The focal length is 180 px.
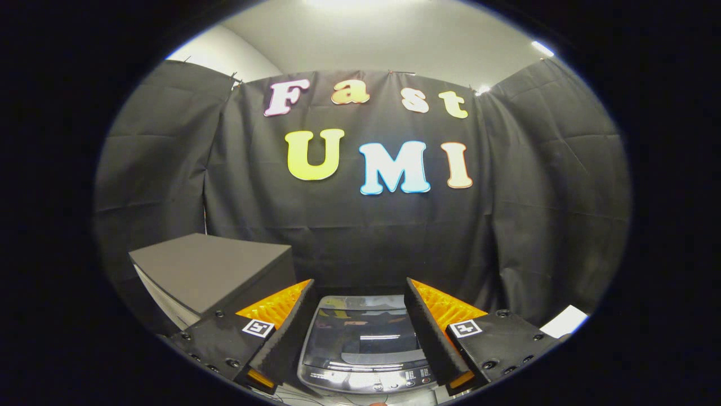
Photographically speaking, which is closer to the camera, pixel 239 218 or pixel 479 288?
pixel 239 218

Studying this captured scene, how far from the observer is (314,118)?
0.92 m

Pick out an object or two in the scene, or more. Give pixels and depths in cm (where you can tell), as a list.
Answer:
- small grey top-loading washing machine (361, 344): 30.8 cm
- white sheet (564, 321)
- dark grey box (212, 271)
- control panel (394, 378)

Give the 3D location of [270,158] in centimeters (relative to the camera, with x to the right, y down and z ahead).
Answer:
(-51.6, -32.8, 87.6)

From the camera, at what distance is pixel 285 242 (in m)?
0.90

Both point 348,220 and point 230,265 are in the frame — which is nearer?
point 230,265

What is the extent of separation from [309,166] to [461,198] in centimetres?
84.1

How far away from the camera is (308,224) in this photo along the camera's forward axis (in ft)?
3.00

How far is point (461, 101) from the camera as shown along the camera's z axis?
37.28 inches

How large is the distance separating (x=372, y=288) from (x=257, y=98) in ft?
5.01

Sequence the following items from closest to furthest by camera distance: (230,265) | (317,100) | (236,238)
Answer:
(230,265)
(236,238)
(317,100)

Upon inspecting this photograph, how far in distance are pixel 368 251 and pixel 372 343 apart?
0.62m

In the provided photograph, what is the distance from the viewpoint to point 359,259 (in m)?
0.93

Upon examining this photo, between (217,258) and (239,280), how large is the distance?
0.406 feet

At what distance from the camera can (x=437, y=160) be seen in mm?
907

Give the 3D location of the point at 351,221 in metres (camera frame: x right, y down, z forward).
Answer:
(-0.071, 0.064, 0.924)

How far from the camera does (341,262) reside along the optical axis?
928 millimetres

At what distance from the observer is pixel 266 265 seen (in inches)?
11.64
